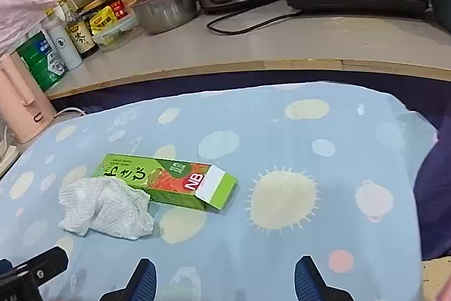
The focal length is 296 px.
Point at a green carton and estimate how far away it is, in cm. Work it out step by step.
Position in the image: (172, 182)
Endpoints: (161, 202), (169, 159)
Span in pixels = sqrt((169 - 161)^2 + (202 - 159)^2) = 44 px
True span: about 4.4 cm
Depth = focal length * true span / span in pixels = 296 * 4.4 / 44 = 29.6 cm
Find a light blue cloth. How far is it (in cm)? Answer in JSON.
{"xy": [319, 206], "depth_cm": 23.7}
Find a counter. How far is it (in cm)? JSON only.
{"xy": [319, 48], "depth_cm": 37.4}
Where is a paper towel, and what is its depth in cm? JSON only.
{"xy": [105, 208], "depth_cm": 27.2}
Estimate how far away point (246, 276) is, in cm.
21.5
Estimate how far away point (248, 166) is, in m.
0.289
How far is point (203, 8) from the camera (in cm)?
68.0
